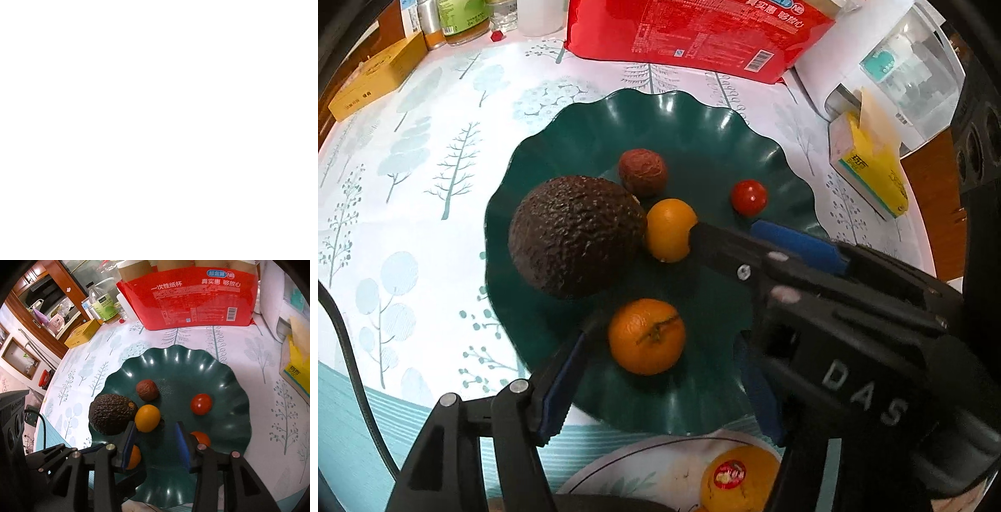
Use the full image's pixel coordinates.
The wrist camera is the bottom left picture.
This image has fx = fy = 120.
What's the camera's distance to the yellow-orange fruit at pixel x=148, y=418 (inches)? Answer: roughly 5.6 inches
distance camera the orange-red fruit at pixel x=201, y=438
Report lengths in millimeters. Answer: roughly 118 millimeters
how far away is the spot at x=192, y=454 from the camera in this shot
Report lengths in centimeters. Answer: roughly 7.1 centimeters
